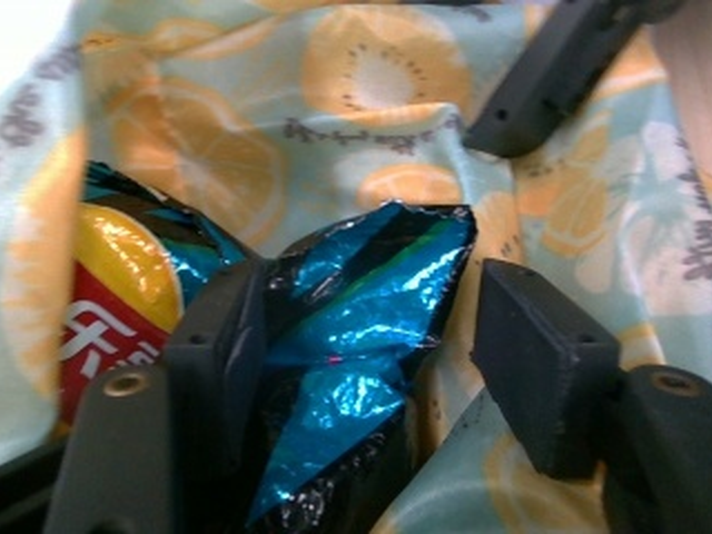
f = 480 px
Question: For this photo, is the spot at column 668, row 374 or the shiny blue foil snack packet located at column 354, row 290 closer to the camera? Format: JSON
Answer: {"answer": "spot at column 668, row 374"}

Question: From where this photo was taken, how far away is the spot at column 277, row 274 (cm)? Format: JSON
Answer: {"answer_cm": 9.4}

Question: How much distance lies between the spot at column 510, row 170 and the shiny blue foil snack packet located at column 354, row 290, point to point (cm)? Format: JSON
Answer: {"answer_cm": 6.0}

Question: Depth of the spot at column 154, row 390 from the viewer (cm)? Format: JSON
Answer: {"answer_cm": 5.9}

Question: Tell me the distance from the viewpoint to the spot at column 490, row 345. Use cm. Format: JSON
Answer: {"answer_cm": 8.7}

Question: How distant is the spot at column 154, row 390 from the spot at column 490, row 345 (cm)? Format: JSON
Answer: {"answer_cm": 5.7}

